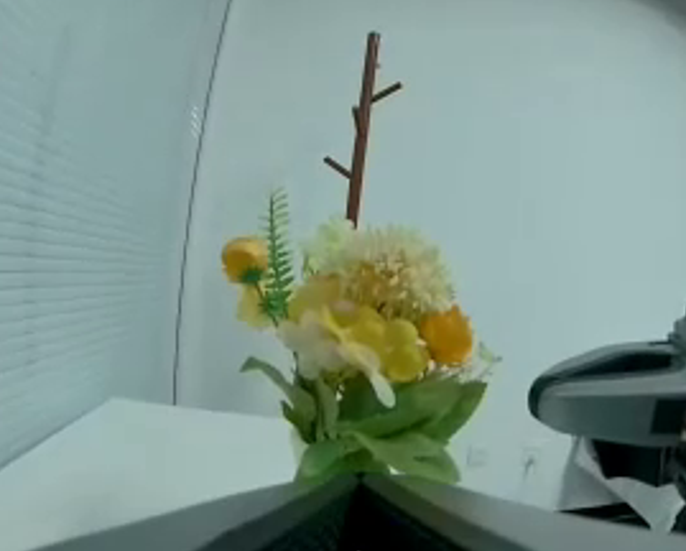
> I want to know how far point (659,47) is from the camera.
That's 139.0 cm.
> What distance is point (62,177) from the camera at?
Its depth is about 50.7 cm.
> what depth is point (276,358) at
Point (276,358) sits about 126.8 cm away.
